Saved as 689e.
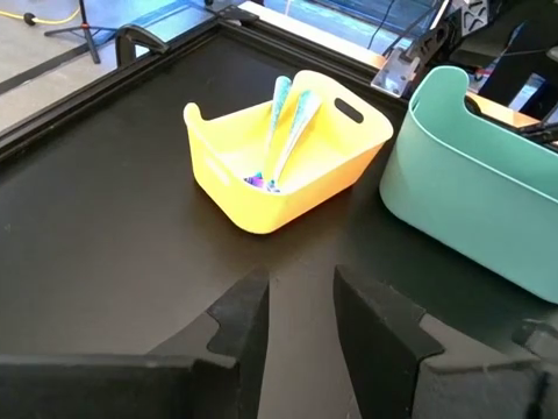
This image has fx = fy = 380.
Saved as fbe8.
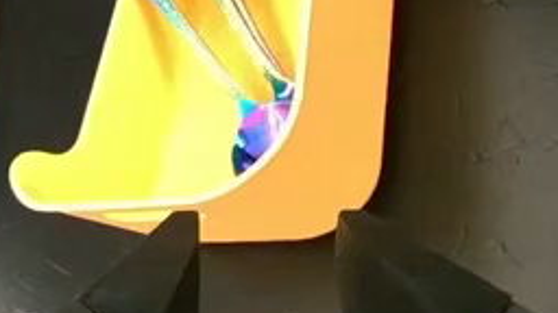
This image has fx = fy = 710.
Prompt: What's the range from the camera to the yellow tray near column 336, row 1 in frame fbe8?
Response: I'd say 234mm.

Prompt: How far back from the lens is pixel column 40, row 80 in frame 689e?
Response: About 1742mm from the camera.

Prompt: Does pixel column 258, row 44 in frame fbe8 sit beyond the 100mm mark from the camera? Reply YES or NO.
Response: YES

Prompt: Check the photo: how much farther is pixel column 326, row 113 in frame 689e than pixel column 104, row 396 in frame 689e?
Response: Close to 432mm.

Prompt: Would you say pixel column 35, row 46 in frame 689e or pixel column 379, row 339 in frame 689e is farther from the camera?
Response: Pixel column 35, row 46 in frame 689e sits farther back.

